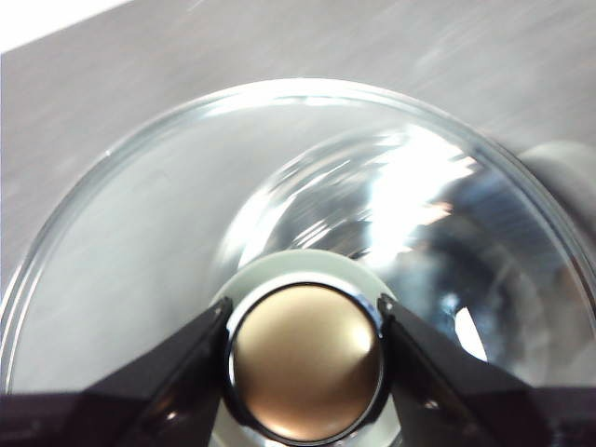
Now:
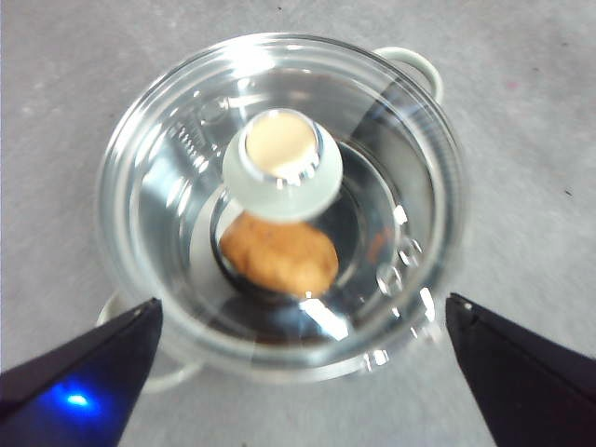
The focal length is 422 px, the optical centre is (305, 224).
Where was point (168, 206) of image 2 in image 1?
hidden
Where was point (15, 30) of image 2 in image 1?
[155, 65]
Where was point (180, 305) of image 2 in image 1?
hidden
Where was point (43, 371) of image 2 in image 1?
on the gripper
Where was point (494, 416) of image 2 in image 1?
on the gripper
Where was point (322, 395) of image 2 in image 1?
out of view
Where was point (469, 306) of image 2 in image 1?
on the gripper
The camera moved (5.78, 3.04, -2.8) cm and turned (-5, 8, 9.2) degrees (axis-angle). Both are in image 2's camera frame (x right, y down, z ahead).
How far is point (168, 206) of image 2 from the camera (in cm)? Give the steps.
In image 1: hidden, so can't triangulate
Depth by eye ≈ 32.6 cm
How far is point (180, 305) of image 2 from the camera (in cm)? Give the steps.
In image 1: hidden, so can't triangulate
Depth by eye ≈ 27.1 cm
